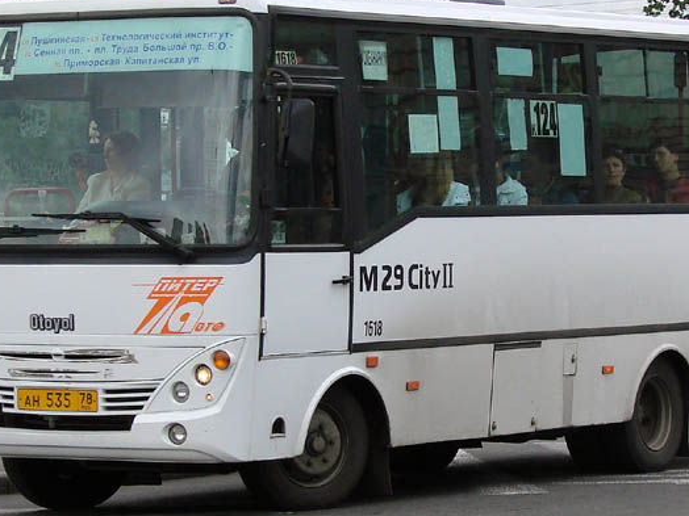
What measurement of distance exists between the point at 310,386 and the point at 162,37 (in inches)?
82.6

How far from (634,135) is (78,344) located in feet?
15.3

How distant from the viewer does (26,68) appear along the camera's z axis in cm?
1147

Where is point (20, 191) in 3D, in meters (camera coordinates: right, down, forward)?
(-1.79, -0.37, 11.30)

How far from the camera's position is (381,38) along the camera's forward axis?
12.1 metres

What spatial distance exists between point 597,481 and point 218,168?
4.17 metres

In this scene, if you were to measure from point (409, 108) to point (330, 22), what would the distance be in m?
0.84

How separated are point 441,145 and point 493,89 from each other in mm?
679

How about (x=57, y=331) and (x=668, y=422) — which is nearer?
(x=57, y=331)

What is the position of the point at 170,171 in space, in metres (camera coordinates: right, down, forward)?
(-0.93, -0.47, 10.95)

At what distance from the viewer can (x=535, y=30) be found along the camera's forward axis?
13257 mm

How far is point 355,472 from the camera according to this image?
11.8m

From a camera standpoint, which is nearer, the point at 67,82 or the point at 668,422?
the point at 67,82

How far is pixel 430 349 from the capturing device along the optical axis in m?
12.3

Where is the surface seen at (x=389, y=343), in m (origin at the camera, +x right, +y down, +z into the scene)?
(0.27, 0.50, 11.96)

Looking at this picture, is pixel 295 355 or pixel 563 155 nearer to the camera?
pixel 295 355

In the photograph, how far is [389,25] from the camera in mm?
12168

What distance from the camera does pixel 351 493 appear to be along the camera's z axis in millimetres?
12101

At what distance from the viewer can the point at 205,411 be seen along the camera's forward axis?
10.8m

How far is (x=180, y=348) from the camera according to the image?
1083 cm

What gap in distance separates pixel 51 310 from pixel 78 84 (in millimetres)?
1264
